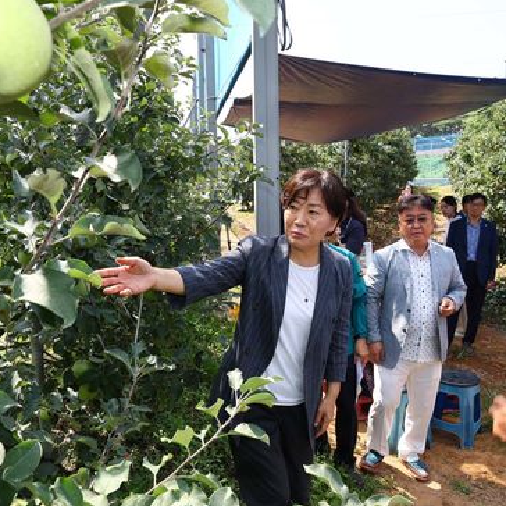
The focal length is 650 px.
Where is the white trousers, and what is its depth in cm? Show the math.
Pixel: (414, 410)
Edges: (385, 455), (417, 363)
Span in the image = sqrt((417 - 385)^2 + (455 - 363)^2) = 97 px
Physical span: about 58.7 cm
Distance from the camera = focal length * physical span / span in the image = 650 * 58.7 / 97 = 393.4 cm
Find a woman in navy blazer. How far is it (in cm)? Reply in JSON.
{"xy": [273, 335], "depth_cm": 250.9}
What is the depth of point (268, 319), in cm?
252.2
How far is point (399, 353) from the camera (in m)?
3.693
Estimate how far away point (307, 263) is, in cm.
261.8
